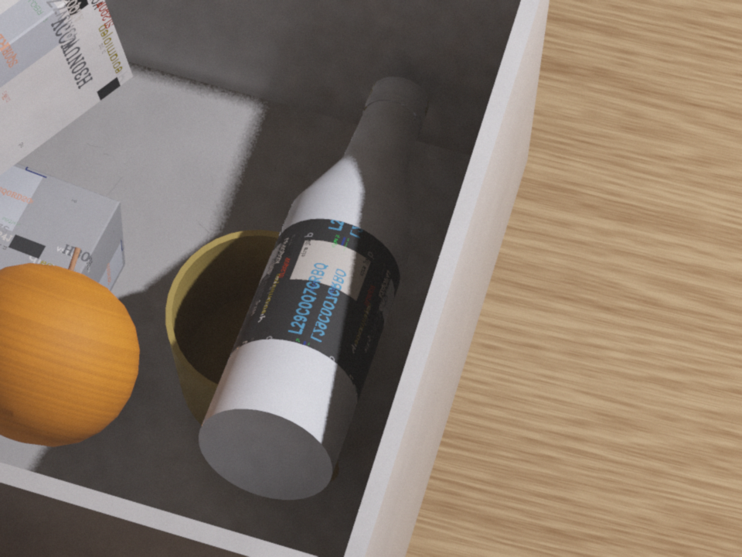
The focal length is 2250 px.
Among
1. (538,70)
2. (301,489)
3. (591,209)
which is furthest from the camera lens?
(591,209)

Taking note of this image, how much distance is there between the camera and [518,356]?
3.774ft

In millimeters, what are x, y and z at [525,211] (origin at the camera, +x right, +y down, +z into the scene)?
(81, -35, 1180)

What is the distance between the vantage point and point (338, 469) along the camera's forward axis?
42.46 inches

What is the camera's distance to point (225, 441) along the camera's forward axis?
0.966 metres

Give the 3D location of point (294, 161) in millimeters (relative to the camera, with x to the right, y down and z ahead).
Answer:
(-40, -62, 1189)

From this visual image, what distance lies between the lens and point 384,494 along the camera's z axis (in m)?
0.896

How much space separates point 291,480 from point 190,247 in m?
0.230

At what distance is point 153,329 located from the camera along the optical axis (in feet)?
3.785

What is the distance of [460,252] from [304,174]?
0.873ft

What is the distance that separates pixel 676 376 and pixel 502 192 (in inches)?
5.86

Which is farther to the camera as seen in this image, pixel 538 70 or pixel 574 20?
pixel 574 20

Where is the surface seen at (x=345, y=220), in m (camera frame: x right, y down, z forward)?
(-0.011, -0.026, 1.020)

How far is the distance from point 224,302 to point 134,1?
15.9 centimetres

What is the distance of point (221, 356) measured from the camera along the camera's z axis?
114.4 centimetres

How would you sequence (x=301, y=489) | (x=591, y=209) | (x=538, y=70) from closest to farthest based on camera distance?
1. (x=301, y=489)
2. (x=538, y=70)
3. (x=591, y=209)

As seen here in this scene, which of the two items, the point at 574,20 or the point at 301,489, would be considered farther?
the point at 574,20

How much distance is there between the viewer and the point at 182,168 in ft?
3.896

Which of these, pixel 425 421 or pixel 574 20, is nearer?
pixel 425 421

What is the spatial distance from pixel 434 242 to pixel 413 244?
0.011 metres

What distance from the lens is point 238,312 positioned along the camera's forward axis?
1.153 m

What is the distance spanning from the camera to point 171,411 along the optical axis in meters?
1.137

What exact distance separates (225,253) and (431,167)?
14.5cm
